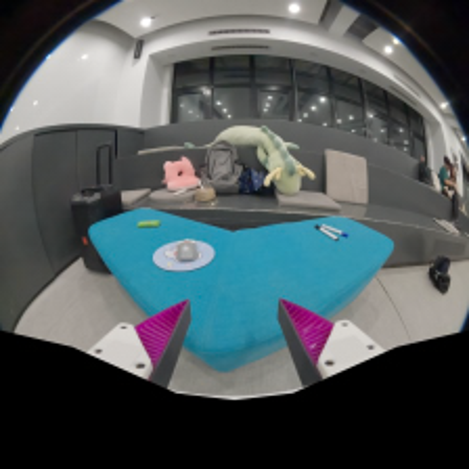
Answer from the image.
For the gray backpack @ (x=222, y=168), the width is 307 millimeters.
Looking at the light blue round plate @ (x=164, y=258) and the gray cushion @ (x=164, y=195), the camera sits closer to the light blue round plate.
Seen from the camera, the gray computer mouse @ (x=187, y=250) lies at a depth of 532 millimeters.
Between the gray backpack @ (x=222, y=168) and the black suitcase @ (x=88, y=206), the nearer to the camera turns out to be the black suitcase.
